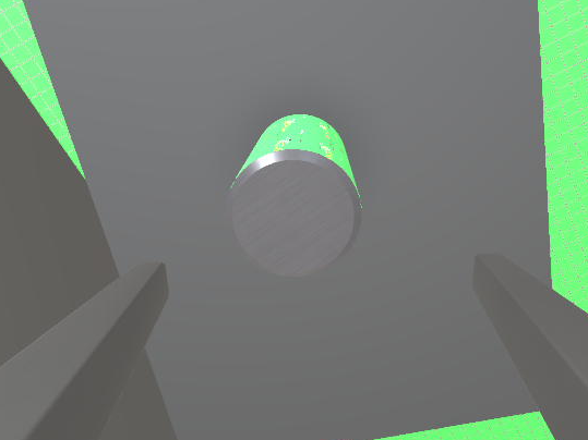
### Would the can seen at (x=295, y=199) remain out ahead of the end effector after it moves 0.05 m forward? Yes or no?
Yes.

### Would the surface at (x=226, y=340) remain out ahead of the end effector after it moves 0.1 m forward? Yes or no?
Yes.

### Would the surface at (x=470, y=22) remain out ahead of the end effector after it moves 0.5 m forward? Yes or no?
No.

